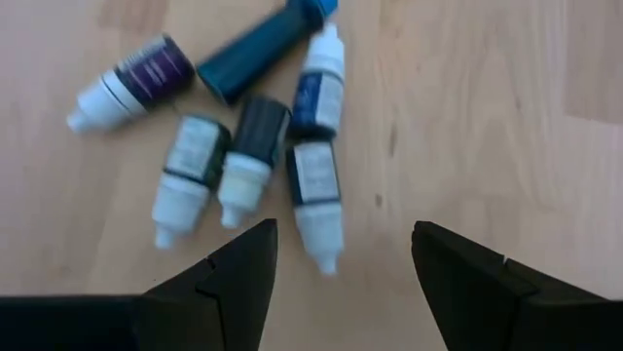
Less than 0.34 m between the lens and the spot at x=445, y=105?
yes
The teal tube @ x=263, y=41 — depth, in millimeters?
127 mm
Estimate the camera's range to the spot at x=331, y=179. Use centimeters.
11.7 cm
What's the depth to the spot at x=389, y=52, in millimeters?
147 mm
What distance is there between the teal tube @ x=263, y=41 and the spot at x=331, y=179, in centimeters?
6.3 cm
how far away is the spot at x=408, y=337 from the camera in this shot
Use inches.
4.9 in
